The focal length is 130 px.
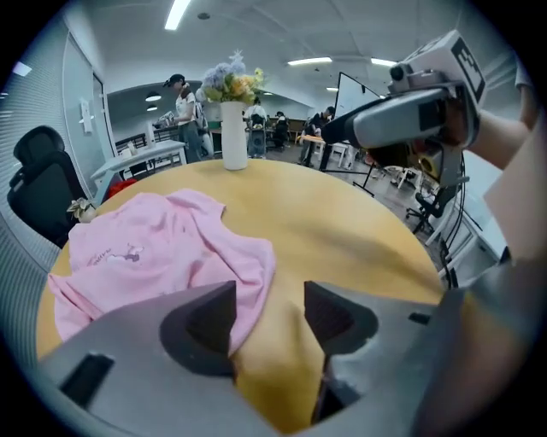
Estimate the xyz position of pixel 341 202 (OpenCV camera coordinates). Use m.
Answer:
(0.187, -0.042, 0.317)

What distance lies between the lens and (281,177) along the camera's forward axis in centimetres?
41.6

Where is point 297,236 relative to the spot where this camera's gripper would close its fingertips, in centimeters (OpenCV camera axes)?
(3.6, -2.2, 10.5)

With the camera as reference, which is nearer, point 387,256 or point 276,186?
point 387,256

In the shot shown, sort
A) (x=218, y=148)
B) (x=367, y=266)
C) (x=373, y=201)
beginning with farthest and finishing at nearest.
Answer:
(x=218, y=148)
(x=373, y=201)
(x=367, y=266)

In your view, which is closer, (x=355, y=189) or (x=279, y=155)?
(x=355, y=189)

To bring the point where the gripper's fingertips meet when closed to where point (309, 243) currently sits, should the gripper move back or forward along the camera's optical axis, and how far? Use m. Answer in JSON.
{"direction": "forward", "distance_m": 0.094}

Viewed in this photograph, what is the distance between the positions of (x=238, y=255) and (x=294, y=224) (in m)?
0.124

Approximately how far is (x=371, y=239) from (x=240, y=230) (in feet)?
0.832

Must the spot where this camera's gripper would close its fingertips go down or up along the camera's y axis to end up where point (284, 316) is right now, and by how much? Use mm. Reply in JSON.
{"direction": "down", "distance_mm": 53}

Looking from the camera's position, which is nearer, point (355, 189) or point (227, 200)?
point (227, 200)

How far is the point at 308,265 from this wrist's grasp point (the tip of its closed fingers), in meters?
0.078

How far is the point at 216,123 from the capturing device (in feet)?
9.844

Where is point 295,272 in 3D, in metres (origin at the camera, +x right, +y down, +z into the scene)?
(0.032, 0.073, 0.163)

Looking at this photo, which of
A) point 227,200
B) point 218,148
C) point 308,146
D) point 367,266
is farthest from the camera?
point 218,148

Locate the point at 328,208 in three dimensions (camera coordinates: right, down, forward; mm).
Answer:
(136, -23, 290)

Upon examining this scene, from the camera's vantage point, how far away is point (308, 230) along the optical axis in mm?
228

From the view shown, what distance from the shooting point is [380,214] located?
0.946ft

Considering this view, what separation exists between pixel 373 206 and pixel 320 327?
38.5 cm

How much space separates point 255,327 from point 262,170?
0.461 meters

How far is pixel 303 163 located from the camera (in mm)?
2965

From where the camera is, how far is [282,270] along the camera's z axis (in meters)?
0.165

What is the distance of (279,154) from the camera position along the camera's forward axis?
3700 millimetres

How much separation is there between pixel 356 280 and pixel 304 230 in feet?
0.383

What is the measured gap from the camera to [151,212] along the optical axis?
0.641 ft

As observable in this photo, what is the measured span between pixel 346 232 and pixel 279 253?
145 millimetres

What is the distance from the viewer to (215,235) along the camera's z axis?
0.183m
